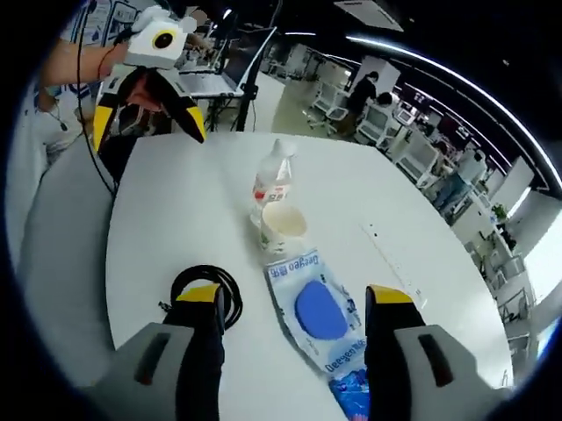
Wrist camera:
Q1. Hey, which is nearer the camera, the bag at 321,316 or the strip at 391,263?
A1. bag

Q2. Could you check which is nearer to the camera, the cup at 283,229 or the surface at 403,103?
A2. cup at 283,229

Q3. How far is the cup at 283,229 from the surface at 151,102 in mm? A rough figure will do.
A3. 273

